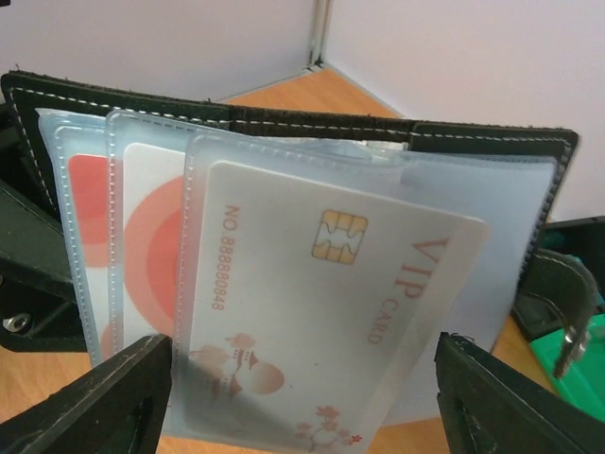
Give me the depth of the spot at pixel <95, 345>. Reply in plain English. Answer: The spot at pixel <95, 345> lies at roughly 3.6 inches from the camera.
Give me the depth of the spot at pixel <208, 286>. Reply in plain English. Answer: The camera is separated from the spot at pixel <208, 286> by 3.3 inches.
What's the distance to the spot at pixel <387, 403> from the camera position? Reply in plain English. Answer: The distance from the camera to the spot at pixel <387, 403> is 4.0 inches.
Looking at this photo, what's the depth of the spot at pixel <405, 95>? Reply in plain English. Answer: From the lens, the spot at pixel <405, 95> is about 28.2 inches away.
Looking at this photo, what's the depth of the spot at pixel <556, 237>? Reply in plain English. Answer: The distance between the camera and the spot at pixel <556, 237> comes out to 18.8 inches.
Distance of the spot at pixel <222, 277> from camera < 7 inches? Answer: Yes
